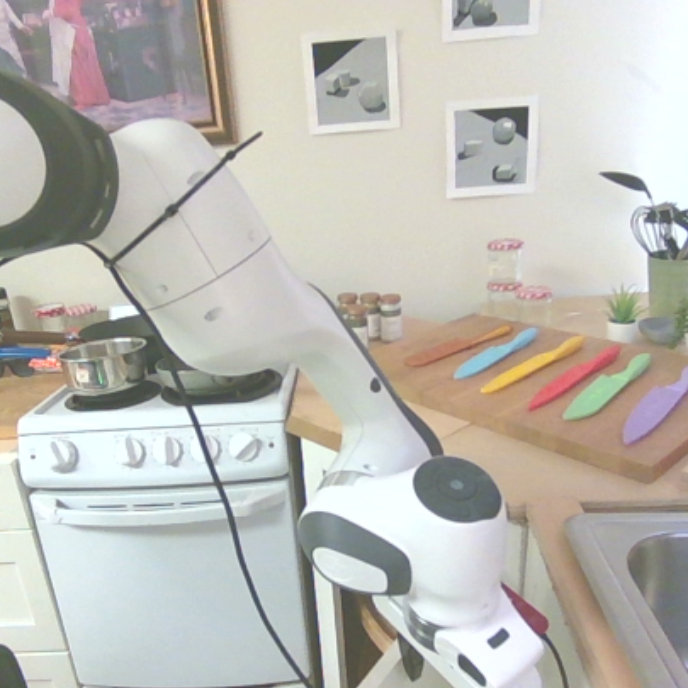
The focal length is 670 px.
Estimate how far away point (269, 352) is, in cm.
47.8
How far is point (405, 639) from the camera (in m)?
0.720
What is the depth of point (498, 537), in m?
0.521
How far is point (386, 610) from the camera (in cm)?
71.2
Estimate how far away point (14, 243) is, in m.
0.363
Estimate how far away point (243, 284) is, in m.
0.448
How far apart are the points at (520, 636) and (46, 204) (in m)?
0.497
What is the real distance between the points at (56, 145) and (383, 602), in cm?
53.9
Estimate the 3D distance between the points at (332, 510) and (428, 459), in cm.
9.1
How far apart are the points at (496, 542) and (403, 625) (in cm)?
21.3
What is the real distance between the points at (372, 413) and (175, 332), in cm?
22.2
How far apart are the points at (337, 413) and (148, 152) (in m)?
0.299
